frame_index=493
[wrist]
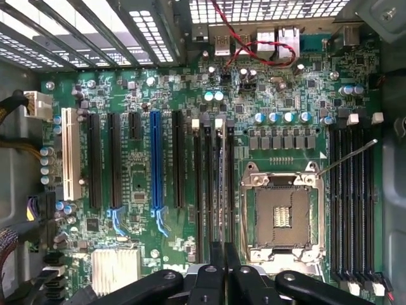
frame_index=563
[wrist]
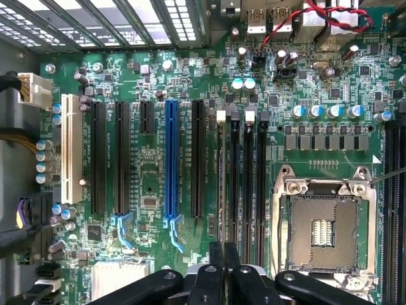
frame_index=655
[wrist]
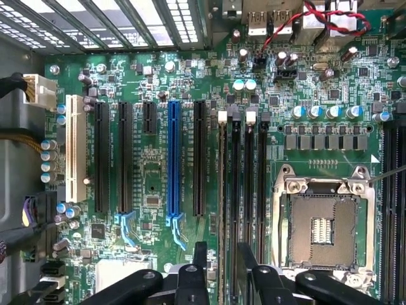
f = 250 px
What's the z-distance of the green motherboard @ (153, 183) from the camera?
21 cm

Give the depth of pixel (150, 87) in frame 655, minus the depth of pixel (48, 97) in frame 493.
-3 cm

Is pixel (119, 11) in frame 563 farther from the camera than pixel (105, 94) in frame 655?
no

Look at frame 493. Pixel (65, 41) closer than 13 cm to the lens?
no

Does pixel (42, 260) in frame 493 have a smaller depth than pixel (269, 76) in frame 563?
no

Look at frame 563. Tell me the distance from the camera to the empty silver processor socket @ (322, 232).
19 cm

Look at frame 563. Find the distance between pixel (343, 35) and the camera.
16 cm

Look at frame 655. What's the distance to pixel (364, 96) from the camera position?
19 cm

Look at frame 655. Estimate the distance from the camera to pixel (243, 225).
20 cm

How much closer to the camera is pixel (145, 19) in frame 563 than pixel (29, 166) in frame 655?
5 cm

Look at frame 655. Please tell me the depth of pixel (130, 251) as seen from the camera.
21 cm

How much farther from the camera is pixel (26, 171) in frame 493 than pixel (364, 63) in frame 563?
5 cm

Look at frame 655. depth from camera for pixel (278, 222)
20 cm

